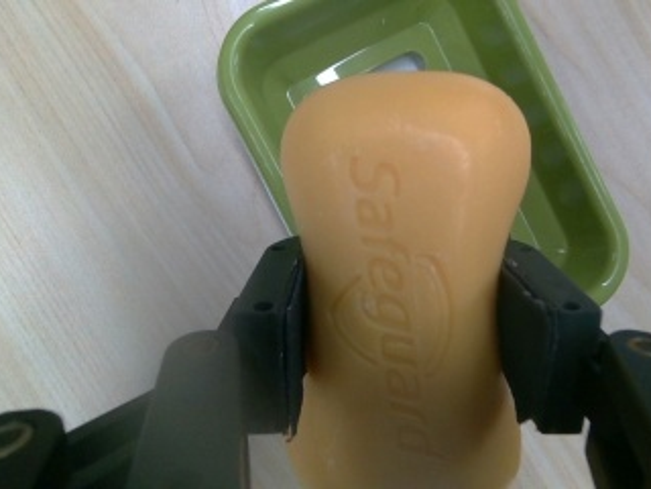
Q: How far is the orange soap bar @ 407,276 from where the picture was taken?
Options: 7.0 centimeters | 13.1 centimeters | 24.7 centimeters | 46.7 centimeters
A: 7.0 centimeters
Q: Which is at a greater distance from the camera, the point at 143,109 or the point at 458,88?
Options: the point at 143,109 | the point at 458,88
A: the point at 143,109
Q: camera to the point at 430,459 distance pls
Options: 7.4 centimeters | 1.7 centimeters | 0.8 centimeters | 3.5 centimeters
A: 7.4 centimeters
Q: What's the camera's distance to the point at 387,109?
Options: 4.3 centimeters | 6.9 centimeters | 11.3 centimeters | 18.3 centimeters
A: 6.9 centimeters
Q: Can you measure the point at 462,327 to the point at 387,109?
Options: 3.7 centimeters | 2.3 centimeters
A: 3.7 centimeters
Q: Which of the point at 247,64 and the point at 137,161 is at the greater distance from the camera?
Options: the point at 247,64 | the point at 137,161
A: the point at 137,161
Q: Find the distance between the orange soap bar @ 407,276 and the point at 458,88.
Options: 1.4 centimeters | 3.2 centimeters | 2.1 centimeters
A: 3.2 centimeters
Q: I want to know how far the point at 462,327 is from the camera.
Options: 7.2 centimeters | 11.9 centimeters
A: 7.2 centimeters
